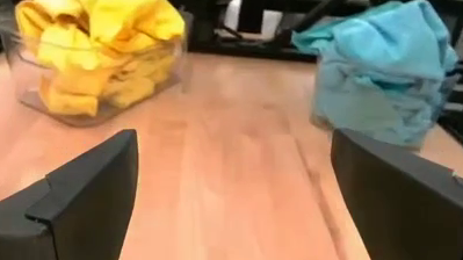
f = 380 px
Is the cloth at column 389, row 58 less than 88cm away from the gripper tips or not? Reply YES or NO.
YES
